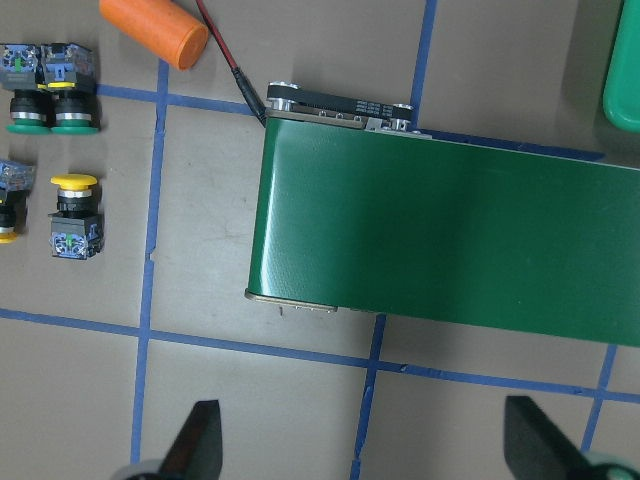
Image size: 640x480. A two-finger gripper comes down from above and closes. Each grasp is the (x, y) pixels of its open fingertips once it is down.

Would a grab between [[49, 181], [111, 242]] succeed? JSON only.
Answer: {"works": true}

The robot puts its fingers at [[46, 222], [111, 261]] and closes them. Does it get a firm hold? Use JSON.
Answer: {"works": true}

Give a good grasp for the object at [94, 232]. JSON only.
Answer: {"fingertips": [[39, 208], [121, 232]]}

